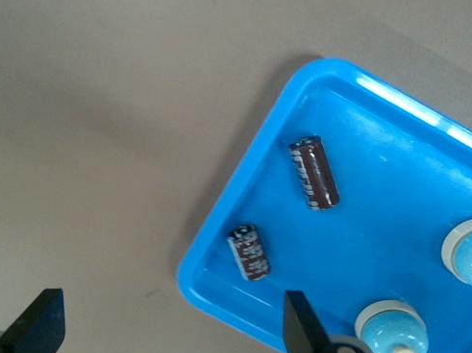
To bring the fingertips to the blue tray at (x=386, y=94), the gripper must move 0.159 m to the right, 0.110 m up and 0.136 m forward.
